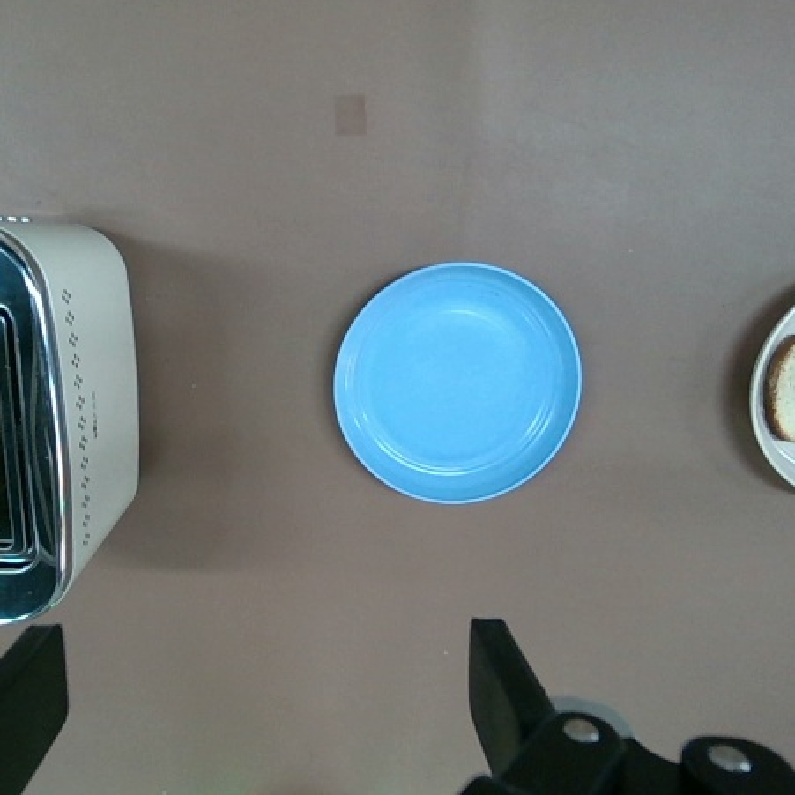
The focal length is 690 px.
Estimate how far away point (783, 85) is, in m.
0.518
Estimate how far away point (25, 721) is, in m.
0.129
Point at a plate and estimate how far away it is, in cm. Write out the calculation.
Pixel: (457, 372)
Edges: (334, 383), (580, 383)
Size in the image = 580 − 334 = 246 px
Physical size ≈ 20.0 cm
Depth = focal length × physical size ÷ size in the image = 690 × 20.0 ÷ 246 = 56.1 cm
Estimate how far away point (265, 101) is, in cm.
52.3
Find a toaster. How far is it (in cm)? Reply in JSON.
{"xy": [6, 309], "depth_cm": 37.9}
